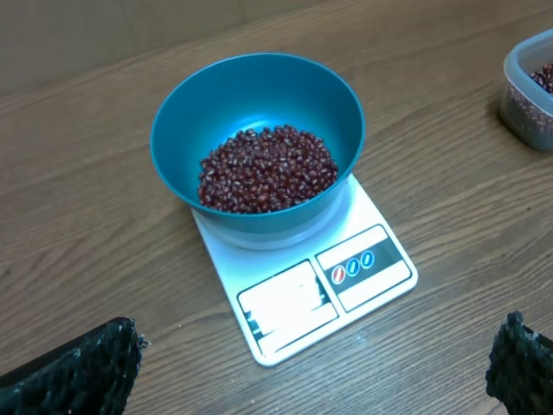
If I'm the end effector, what's the offset to the blue bowl located at (x=257, y=91) from my fingertips? -> Left by 62 millimetres, up by 15 millimetres and forward by 299 millimetres
Q: lateral offset of the white scale located at (x=311, y=276) from the end effector's fingertips. -> Left by 8 millimetres
Tell me how far into the scene the white scale located at (x=311, y=276) sits, measured from the camera. -> About 316 millimetres
